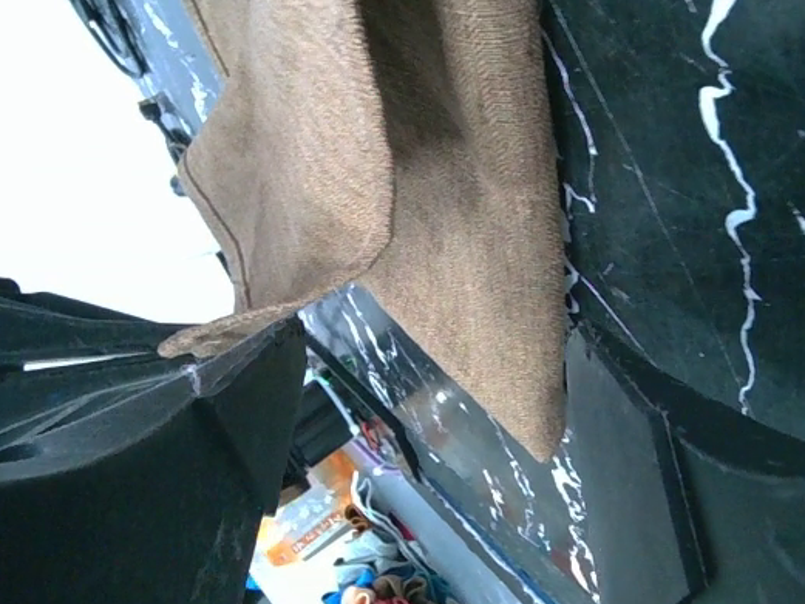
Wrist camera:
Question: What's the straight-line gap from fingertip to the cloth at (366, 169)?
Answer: The cloth at (366, 169) is 4.4 cm away.

